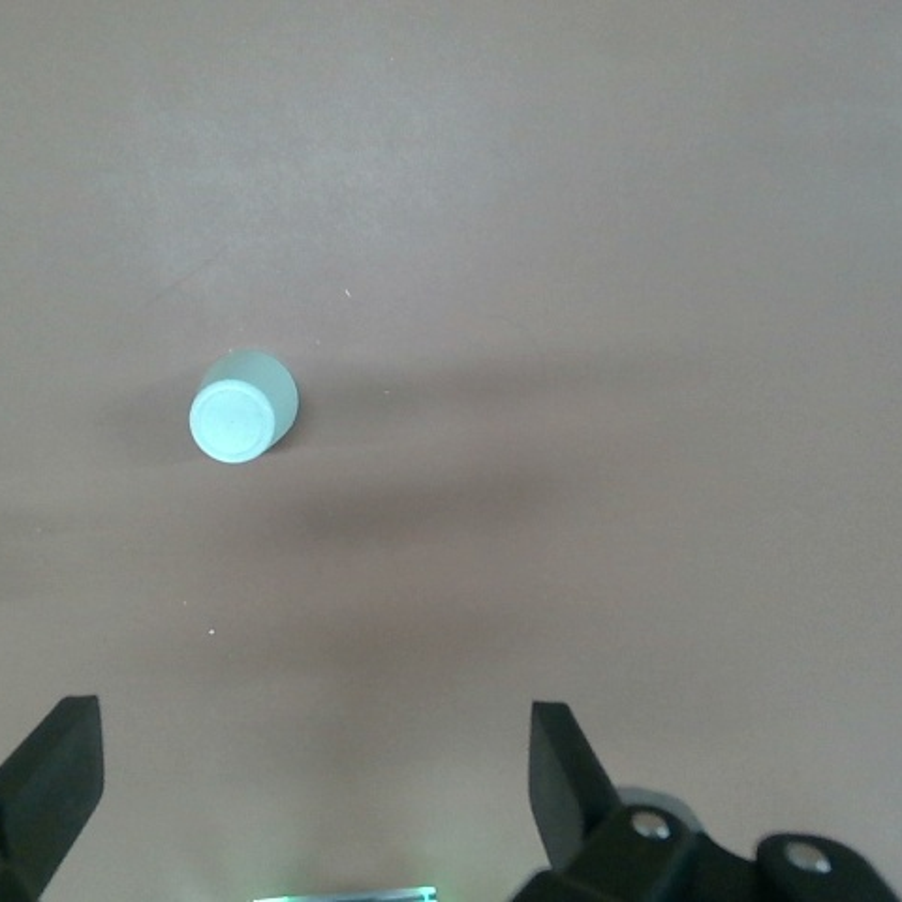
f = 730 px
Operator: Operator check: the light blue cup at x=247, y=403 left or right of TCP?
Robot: left
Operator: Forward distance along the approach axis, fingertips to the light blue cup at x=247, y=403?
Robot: It's 32.1 cm.
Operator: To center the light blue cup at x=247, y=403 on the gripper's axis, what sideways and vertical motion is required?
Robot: Shift 6.7 cm left and 5.6 cm up.
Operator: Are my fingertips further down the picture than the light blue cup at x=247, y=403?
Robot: Yes.
